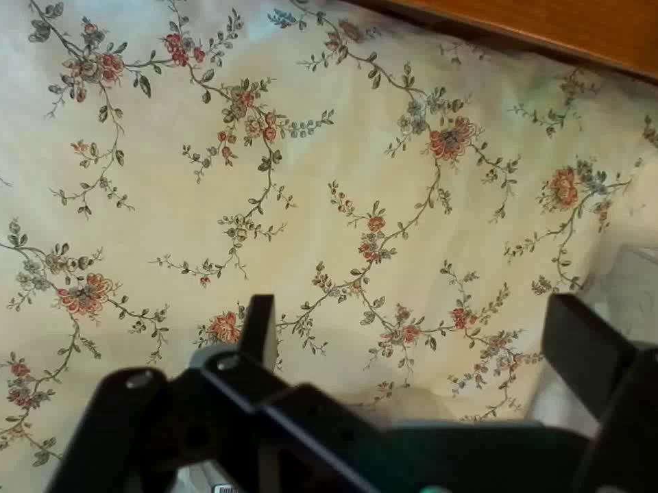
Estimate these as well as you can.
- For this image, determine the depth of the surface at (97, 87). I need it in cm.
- 38.5 centimeters
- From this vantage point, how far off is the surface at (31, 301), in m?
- 0.422 meters
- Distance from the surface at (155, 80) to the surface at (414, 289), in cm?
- 29.1 centimeters
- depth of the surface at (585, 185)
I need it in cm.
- 47.9 centimeters
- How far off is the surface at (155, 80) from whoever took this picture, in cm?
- 39.0 centimeters
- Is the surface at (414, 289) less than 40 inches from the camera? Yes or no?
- yes
